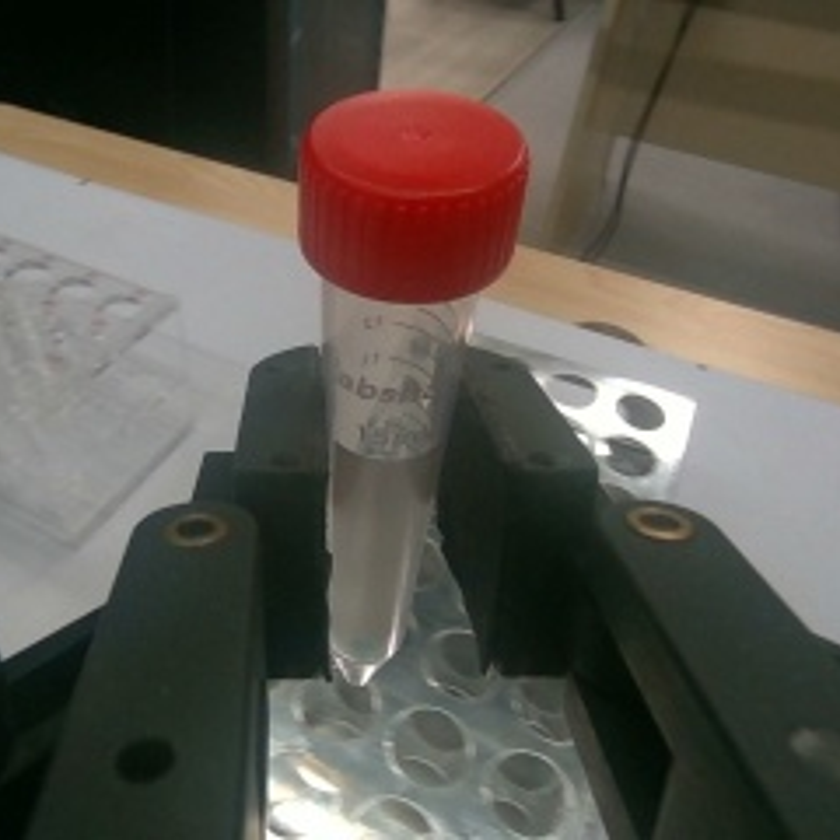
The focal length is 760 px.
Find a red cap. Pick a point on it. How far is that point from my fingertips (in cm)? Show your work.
Where the fingertips would meet: pixel (388, 464), depth: about 11.2 cm
Red cap: pixel (414, 159), depth: about 5.7 cm
Ahead = object depth - fingertip depth = 5.7 - 11.2 = -5.5 cm
Right of the fingertips: about -0.2 cm
Down from the fingertips: about -2.6 cm
Straight-line distance = sqrt(ahead^2 + right^2 + down^2) = sqrt((-5.5)^2 + (-0.2)^2 + (-2.6)^2) = 6.1 cm
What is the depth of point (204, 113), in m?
1.511
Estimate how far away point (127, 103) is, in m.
1.433
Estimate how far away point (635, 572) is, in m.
0.067
